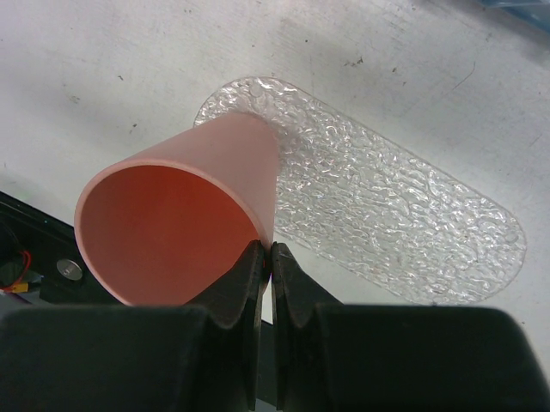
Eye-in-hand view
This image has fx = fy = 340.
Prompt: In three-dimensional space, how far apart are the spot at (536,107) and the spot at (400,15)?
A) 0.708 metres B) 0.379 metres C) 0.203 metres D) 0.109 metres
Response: D

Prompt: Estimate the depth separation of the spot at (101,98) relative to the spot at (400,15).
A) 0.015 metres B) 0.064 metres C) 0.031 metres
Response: B

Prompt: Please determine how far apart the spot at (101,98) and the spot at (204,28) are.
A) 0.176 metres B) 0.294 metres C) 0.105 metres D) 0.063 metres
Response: C

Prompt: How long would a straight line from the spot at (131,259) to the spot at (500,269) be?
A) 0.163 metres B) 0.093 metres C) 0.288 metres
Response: C

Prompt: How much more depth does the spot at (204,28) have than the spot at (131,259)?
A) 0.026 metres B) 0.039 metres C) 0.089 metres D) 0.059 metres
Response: D

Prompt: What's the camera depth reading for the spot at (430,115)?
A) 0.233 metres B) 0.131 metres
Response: A

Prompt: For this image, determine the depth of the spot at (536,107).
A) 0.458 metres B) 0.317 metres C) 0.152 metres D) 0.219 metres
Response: D

